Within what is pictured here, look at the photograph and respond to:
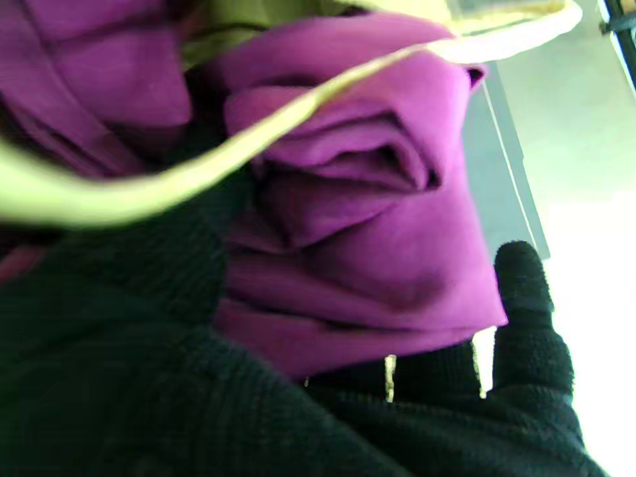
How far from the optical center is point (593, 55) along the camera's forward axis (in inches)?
19.66

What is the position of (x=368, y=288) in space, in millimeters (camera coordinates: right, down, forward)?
(13, 12, 91)

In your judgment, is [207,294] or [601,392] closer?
[207,294]

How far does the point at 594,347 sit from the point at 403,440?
1.799ft

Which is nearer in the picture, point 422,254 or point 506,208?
point 422,254

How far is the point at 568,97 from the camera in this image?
1.624 feet

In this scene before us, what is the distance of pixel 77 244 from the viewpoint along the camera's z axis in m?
0.064

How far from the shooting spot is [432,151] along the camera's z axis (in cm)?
8.1

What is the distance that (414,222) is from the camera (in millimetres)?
88

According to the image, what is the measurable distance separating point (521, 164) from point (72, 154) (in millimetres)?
533

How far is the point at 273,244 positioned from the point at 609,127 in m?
0.618

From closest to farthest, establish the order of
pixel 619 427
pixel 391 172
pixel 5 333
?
pixel 5 333 < pixel 391 172 < pixel 619 427

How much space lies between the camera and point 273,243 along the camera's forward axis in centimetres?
9.5

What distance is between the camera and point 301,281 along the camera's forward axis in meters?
0.093

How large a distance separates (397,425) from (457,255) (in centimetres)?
4.2

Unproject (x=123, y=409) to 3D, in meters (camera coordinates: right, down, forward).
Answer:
(-0.027, 0.024, 0.052)

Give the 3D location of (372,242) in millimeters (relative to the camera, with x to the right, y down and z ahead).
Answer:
(14, 1, 89)

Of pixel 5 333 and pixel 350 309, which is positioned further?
pixel 350 309

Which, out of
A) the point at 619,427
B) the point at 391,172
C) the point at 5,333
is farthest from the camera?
the point at 619,427

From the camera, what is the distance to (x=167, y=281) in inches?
2.68

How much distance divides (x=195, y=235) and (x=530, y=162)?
53.6 cm

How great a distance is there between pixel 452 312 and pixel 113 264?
7.5 centimetres

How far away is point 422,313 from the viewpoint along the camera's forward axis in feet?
0.290
